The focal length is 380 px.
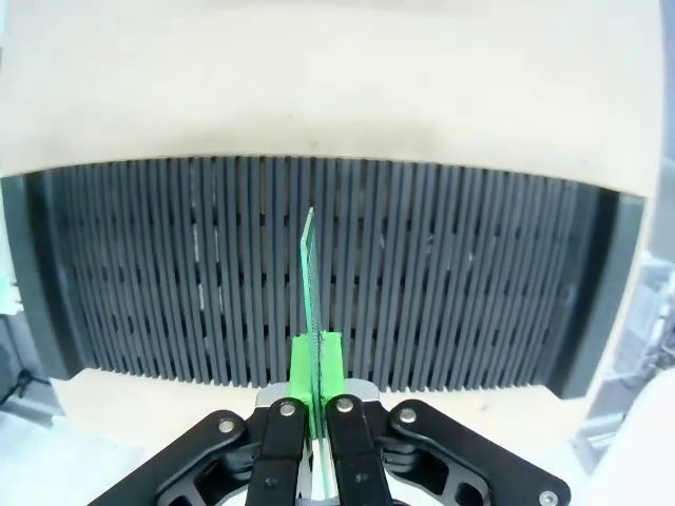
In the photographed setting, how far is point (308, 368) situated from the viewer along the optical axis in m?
0.123

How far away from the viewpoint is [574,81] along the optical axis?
229mm

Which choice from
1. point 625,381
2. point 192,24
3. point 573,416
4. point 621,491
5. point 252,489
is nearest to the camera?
point 252,489

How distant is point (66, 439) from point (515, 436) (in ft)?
5.934

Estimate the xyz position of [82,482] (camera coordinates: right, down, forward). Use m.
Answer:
(-0.966, 0.833, 1.032)

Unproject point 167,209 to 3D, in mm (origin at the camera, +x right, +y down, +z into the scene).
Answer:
(-116, -35, 239)

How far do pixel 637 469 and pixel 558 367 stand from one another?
42.5 cm

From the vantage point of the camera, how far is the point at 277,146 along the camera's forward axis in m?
0.247

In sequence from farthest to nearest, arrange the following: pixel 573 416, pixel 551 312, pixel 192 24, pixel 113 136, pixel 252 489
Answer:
pixel 573 416
pixel 551 312
pixel 113 136
pixel 192 24
pixel 252 489

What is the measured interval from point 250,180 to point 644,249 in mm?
346

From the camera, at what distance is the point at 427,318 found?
268 millimetres

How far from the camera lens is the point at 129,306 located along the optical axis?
26.6 cm

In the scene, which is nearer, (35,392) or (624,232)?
(624,232)

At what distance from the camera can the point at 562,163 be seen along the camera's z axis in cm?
25.1

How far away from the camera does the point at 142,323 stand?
26.9 cm

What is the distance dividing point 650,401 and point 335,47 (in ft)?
1.801

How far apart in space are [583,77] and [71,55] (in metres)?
0.399

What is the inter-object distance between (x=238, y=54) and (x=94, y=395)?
0.349 meters

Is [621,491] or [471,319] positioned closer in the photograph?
[471,319]

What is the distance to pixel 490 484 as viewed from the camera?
7.2cm

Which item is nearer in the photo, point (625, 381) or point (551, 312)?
point (551, 312)

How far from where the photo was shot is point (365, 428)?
0.092 metres

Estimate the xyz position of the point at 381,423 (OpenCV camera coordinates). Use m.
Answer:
(0.012, 0.045, 0.099)
